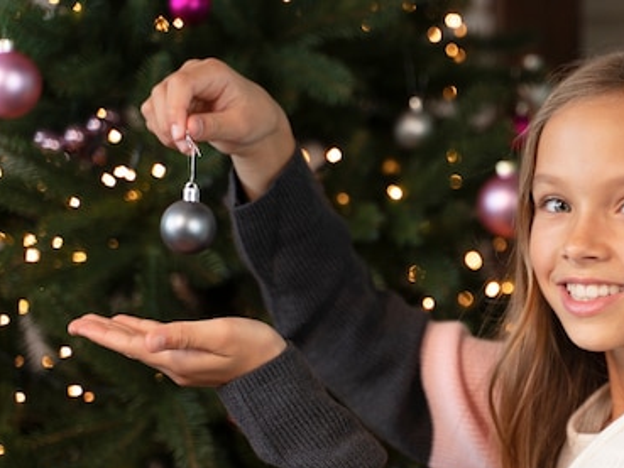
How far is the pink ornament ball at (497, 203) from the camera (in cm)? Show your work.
Opposite edges: (497, 175), (497, 236)
Real size: about 5.2 cm
Apparent size = 236 - 175 = 61 px
Focal length: about 2360 px
Depth = focal length * real size / apparent size = 2360 * 5.2 / 61 = 201.2 cm
